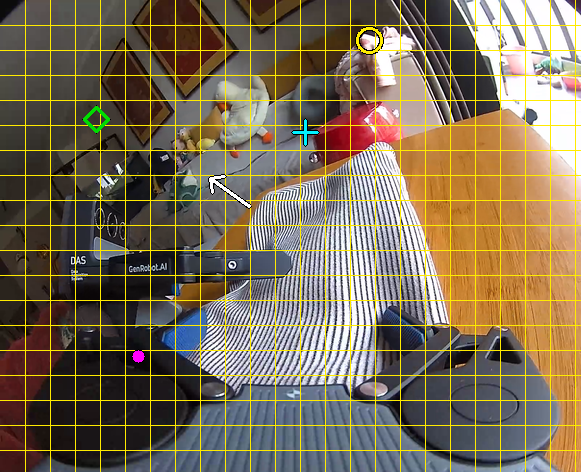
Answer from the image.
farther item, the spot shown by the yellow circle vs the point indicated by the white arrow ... the point indicated by the white arrow
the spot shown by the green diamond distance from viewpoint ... 8 feet
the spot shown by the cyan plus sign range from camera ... 5 feet
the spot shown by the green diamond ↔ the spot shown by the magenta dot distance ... 12 feet
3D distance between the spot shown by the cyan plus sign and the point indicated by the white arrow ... 3 feet
